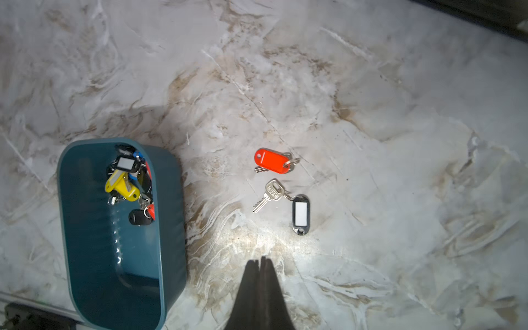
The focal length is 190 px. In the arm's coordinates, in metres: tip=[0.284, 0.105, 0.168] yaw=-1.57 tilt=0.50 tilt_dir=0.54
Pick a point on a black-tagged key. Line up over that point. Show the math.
Black-tagged key: at (301, 203)
Spot straight below the gripper: (293, 201)
Error right in the image ~ 0.011 m
Error up in the image ~ -0.002 m
Image right, in the arm's axes = (cos(yaw), sin(yaw)) = (cos(-1.57), sin(-1.57)) = (0.001, -1.000)
Image up, in the arm's axes = (-sin(yaw), cos(yaw)) = (1.000, 0.001)
Move = error right * image right + error up * image up = 0.011 * (0.001, -1.000) + (-0.002) * (1.000, 0.001) = (-0.002, -0.011) m
Target = tip + move = (0.284, 0.105) + (-0.002, -0.011) = (0.282, 0.094) m
Distance to move = sqrt((-0.002)**2 + (-0.011)**2) = 0.011 m
Lined up already (within 0.02 m)? 0.011 < 0.02, so yes
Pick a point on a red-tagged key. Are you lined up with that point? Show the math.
Red-tagged key: at (272, 161)
Spot straight below the gripper: (293, 201)
Error right in the image ~ -0.027 m
Error up in the image ~ 0.049 m
Image right, in the arm's axes = (cos(yaw), sin(yaw)) = (cos(-1.57), sin(-1.57)) = (0.001, -1.000)
Image up, in the arm's axes = (-sin(yaw), cos(yaw)) = (1.000, 0.001)
Move = error right * image right + error up * image up = -0.027 * (0.001, -1.000) + 0.049 * (1.000, 0.001) = (0.049, 0.027) m
Target = tip + move = (0.284, 0.105) + (0.049, 0.027) = (0.333, 0.132) m
Distance to move = sqrt(0.049**2 + 0.027**2) = 0.056 m
Lined up (within 0.02 m)? 0.056 >= 0.02, so no
